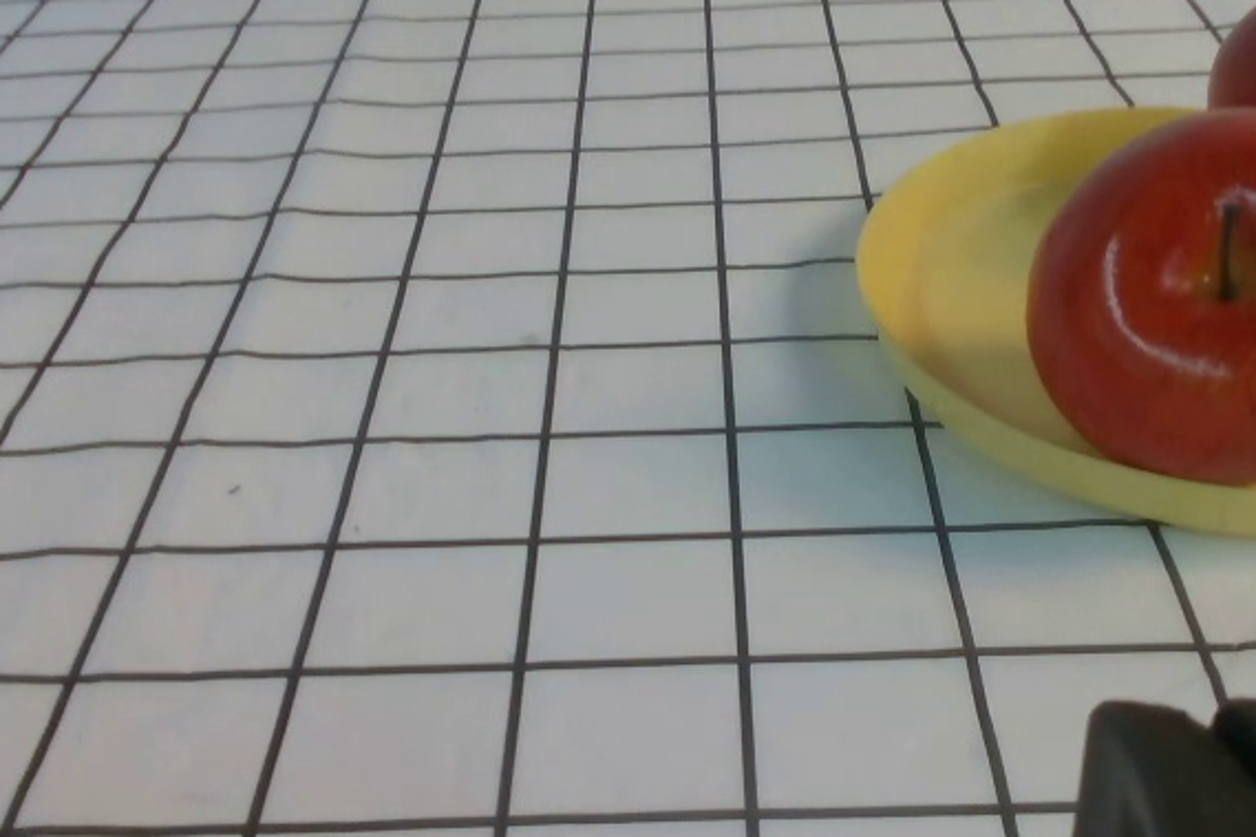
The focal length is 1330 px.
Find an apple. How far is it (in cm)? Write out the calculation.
Location: (1210, 274)
Opposite edges: (1208, 111), (1208, 480)
Span in the image = 480 - 111 = 369 px
Physical span: about 7.5 cm
Distance from the camera = focal length * physical span / span in the image = 1330 * 7.5 / 369 = 27.0 cm
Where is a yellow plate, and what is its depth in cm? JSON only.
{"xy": [952, 237], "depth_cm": 39.3}
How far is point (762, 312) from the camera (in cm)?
37.3
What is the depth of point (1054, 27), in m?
0.502
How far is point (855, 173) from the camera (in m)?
0.428
